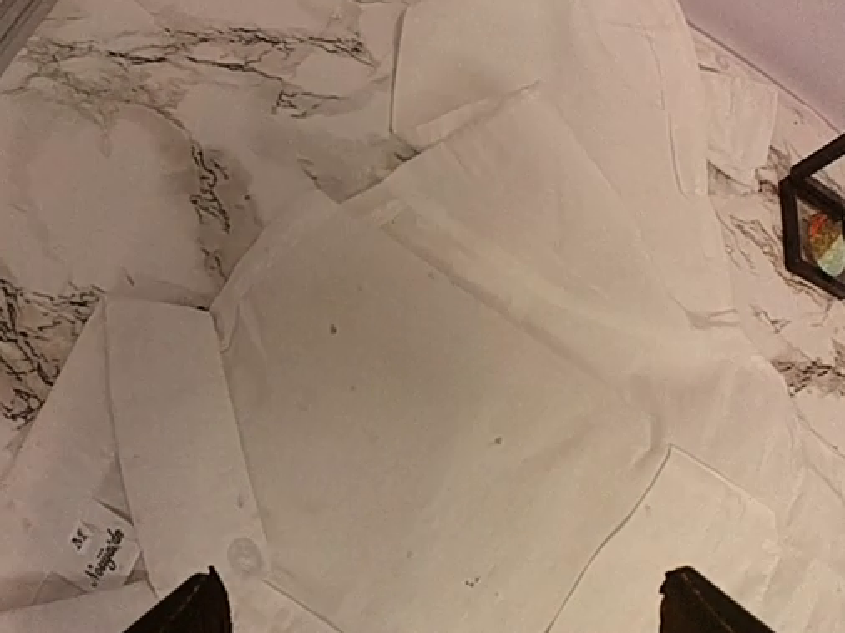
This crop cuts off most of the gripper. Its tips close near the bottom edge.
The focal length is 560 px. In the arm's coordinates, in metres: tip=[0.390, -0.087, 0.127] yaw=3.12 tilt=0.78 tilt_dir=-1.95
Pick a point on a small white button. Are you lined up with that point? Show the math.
Small white button: pixel (244, 553)
Where the gripper would land if lowered vertically: (345, 541)
Gap right in the picture ≈ -0.038 m
Gap up in the picture ≈ -0.005 m
Picture right, in the arm's axes = (cos(yaw), sin(yaw)) = (cos(3.12), sin(3.12)) = (-1.000, 0.022)
Picture up, in the arm's axes = (-sin(yaw), cos(yaw)) = (-0.022, -1.000)
Move = gap right × picture right + gap up × picture up = -0.038 × (-1.000, 0.022) + (-0.005) × (-0.022, -1.000) = (0.038, 0.004) m
New position = tip + move = (0.390, -0.087) + (0.038, 0.004) = (0.428, -0.083) m
Length of the move = √(0.038² + 0.004²) = 0.038 m
Lined up (within 0.02 m)? 0.038 ≥ 0.02, so no
